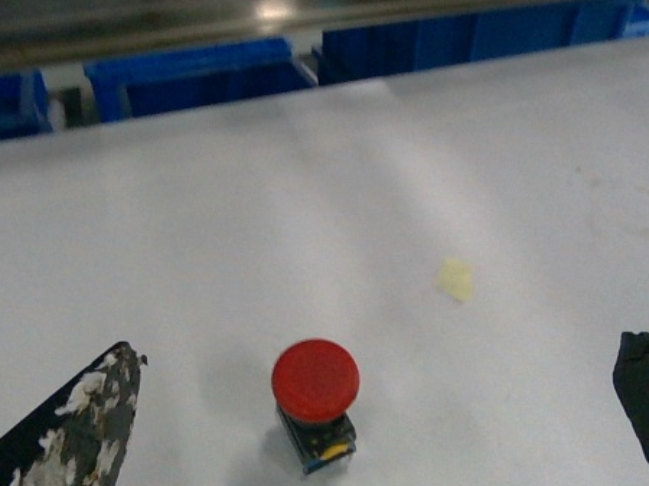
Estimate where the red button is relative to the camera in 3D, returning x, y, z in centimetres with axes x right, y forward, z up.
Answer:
(-0.8, 24.9, -6.2)
